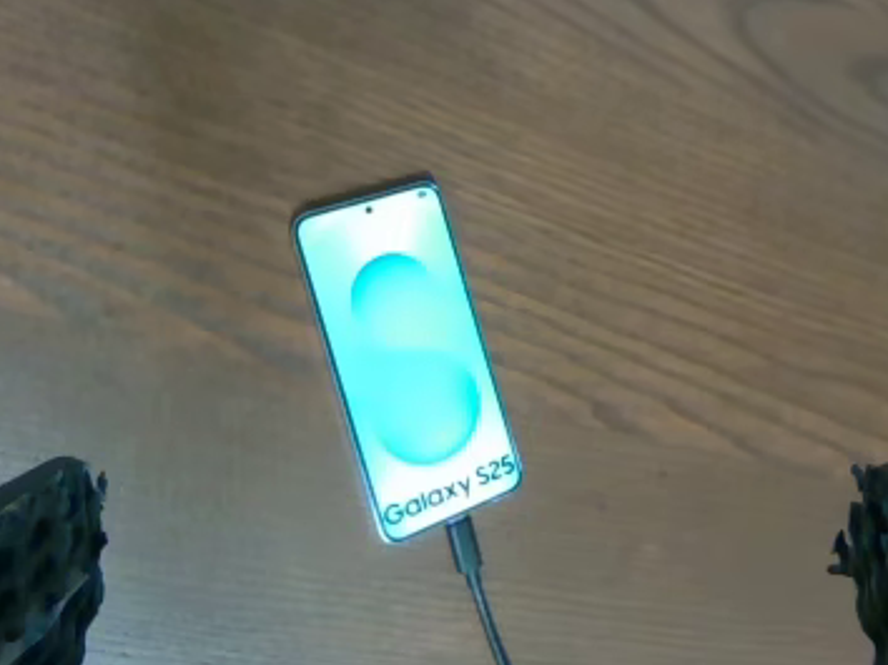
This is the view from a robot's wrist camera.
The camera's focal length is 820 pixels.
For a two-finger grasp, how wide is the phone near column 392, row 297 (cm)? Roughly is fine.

Approx. 7 cm.

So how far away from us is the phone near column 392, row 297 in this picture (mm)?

Approx. 358 mm.

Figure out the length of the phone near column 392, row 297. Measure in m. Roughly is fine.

Approx. 0.15 m.

